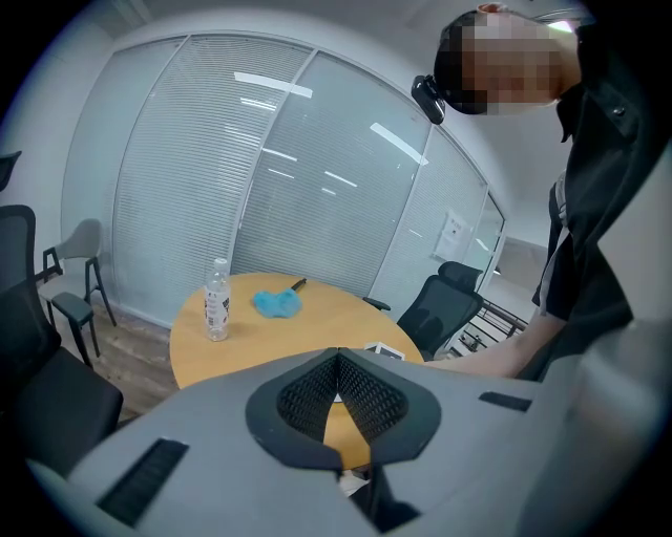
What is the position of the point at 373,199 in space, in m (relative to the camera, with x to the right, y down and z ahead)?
(0.272, -0.505, 1.077)

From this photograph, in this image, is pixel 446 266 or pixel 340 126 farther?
pixel 446 266

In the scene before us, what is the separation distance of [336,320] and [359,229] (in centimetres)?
69.6

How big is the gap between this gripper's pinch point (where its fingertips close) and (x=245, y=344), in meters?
0.425

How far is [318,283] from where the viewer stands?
106.4 cm

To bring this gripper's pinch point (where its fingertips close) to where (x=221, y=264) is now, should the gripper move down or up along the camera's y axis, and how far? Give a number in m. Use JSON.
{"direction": "up", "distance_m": 0.063}

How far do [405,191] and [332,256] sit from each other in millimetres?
788

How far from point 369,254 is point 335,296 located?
0.463 m

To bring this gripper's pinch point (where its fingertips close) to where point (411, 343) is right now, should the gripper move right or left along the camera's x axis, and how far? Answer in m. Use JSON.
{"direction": "right", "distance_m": 0.366}

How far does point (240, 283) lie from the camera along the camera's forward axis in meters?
0.699

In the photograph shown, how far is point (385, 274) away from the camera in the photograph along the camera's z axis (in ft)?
4.344

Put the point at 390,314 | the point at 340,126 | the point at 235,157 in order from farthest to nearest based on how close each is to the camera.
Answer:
the point at 390,314 > the point at 340,126 > the point at 235,157

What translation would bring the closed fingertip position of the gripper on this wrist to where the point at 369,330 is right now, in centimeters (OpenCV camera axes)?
(14.7, 23.6, 59.0)

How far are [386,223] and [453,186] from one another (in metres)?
0.895

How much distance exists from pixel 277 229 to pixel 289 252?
171mm

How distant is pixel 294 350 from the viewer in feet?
1.470

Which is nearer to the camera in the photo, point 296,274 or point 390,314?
point 296,274

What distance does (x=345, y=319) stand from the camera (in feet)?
2.413

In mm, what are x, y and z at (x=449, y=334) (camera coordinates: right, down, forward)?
(689, 394, 794)

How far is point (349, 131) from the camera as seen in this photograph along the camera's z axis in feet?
2.848

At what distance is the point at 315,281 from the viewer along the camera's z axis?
1091 mm

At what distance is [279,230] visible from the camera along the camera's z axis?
970 mm

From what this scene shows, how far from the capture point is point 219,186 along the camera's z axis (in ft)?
2.530

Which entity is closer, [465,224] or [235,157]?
[235,157]

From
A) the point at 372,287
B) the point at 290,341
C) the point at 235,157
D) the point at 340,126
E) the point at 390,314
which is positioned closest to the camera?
the point at 290,341

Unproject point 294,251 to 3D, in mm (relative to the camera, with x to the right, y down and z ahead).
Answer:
(-278, -121, 1042)

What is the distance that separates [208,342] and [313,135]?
1.176 m
